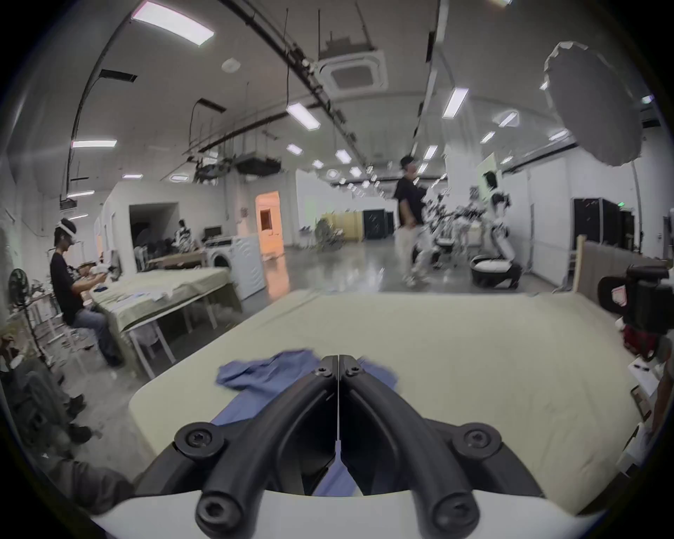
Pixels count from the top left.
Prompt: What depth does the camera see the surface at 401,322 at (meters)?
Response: 0.784 meters

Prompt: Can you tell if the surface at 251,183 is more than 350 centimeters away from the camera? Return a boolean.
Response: true

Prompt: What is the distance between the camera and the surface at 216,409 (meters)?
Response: 0.373 meters

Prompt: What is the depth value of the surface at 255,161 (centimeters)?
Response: 555.6 centimeters

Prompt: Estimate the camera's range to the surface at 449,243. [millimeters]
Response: 4286 millimeters

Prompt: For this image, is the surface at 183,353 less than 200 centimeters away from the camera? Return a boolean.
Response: true

